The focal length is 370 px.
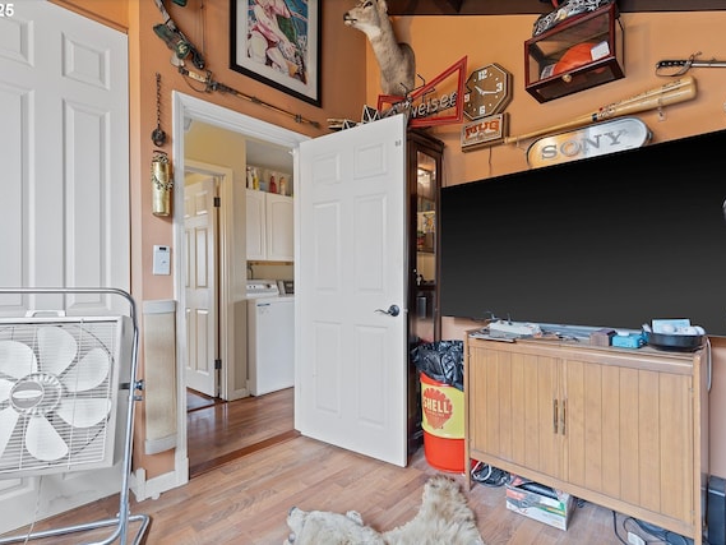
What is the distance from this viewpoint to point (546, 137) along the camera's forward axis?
7.14 feet

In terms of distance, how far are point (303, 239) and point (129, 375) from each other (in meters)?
1.49

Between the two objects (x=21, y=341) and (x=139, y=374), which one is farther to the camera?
(x=139, y=374)

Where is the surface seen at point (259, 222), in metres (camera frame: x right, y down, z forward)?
(-1.13, -0.54, 4.03)

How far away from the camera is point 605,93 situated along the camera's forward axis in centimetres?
204

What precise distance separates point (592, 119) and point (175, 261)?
2440 millimetres

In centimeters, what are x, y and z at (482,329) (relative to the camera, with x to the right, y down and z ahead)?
(68, 33, 209)

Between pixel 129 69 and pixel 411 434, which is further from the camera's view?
pixel 411 434

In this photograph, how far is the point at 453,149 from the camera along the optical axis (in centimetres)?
268

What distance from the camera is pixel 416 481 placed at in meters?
2.11

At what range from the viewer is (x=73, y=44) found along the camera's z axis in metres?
1.86

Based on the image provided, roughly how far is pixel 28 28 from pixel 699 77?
10.4ft

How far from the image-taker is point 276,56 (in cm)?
261

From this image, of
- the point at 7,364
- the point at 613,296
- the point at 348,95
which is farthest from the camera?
the point at 348,95

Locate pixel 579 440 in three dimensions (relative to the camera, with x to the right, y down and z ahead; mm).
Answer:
(967, 751, 1648)

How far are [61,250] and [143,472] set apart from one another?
121 cm

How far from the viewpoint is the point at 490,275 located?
2.13 metres

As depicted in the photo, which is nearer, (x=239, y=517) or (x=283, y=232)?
(x=239, y=517)

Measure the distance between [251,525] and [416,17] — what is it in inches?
138

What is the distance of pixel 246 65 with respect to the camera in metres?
2.43

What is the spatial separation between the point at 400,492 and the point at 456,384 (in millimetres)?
656

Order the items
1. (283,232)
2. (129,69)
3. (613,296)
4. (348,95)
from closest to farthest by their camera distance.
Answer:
(613,296) < (129,69) < (348,95) < (283,232)

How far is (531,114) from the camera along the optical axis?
2.31m
